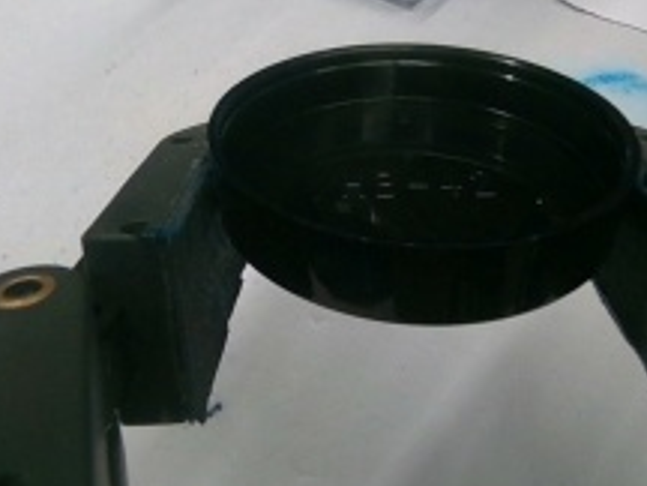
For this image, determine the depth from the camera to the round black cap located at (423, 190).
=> ~9 cm
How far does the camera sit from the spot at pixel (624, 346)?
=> ~14 cm
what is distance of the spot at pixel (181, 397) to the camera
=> ~8 cm
